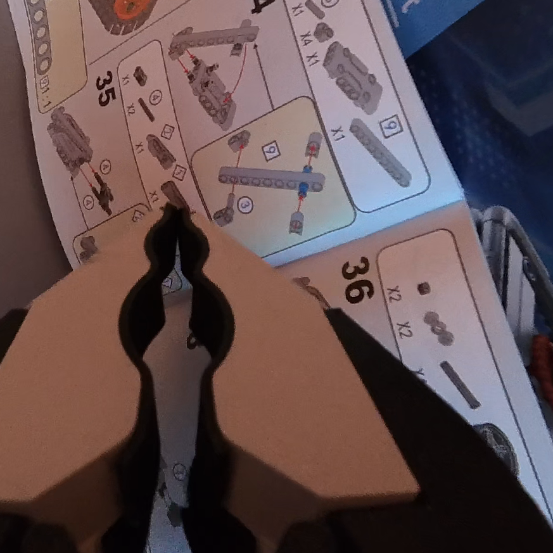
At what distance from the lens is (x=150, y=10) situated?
0.16 meters

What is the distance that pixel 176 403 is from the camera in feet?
0.50

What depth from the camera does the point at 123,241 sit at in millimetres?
112

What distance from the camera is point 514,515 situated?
2.76 inches

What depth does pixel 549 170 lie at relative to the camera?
0.12m
